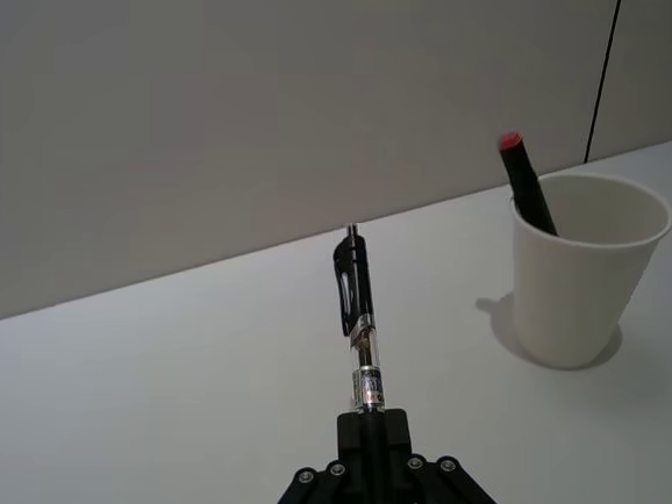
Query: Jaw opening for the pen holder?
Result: 7.5 cm
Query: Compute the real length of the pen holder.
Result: 12.3 cm
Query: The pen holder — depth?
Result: 24.6 cm
